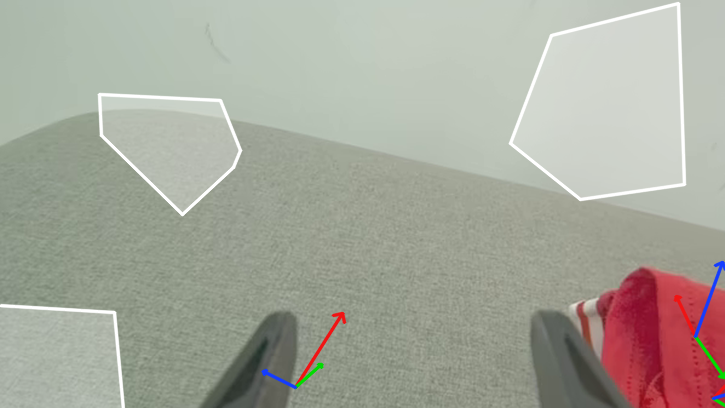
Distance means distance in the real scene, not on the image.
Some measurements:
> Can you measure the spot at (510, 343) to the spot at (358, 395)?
The direct distance between the spot at (510, 343) and the spot at (358, 395) works out to 7.7 cm.
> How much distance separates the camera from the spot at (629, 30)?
The camera is separated from the spot at (629, 30) by 55.9 cm.
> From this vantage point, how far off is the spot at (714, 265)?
Seen from the camera, the spot at (714, 265) lies at a depth of 36.4 cm.
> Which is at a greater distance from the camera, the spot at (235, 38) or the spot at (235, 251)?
Between the spot at (235, 38) and the spot at (235, 251), the more distant from the lens is the spot at (235, 38).
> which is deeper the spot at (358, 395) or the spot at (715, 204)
Between the spot at (358, 395) and the spot at (715, 204), the object deeper in the scene is the spot at (715, 204).
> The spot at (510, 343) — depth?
The distance from the camera to the spot at (510, 343) is 25.6 cm.
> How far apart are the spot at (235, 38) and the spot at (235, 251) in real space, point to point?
In the real scene, the spot at (235, 38) and the spot at (235, 251) are separated by 37.6 cm, point to point.
